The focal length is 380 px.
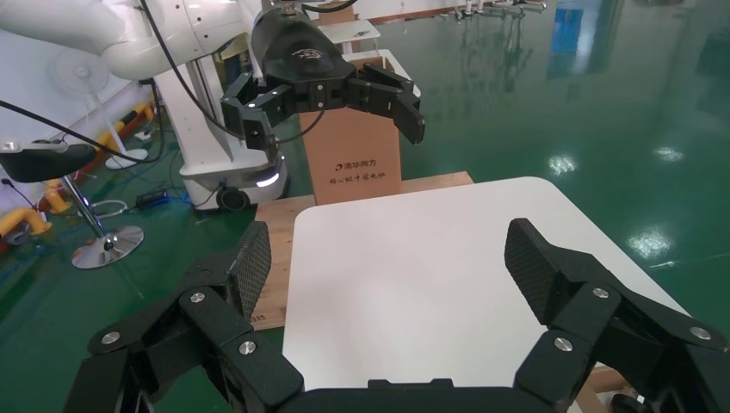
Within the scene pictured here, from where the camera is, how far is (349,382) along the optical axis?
20.46 inches
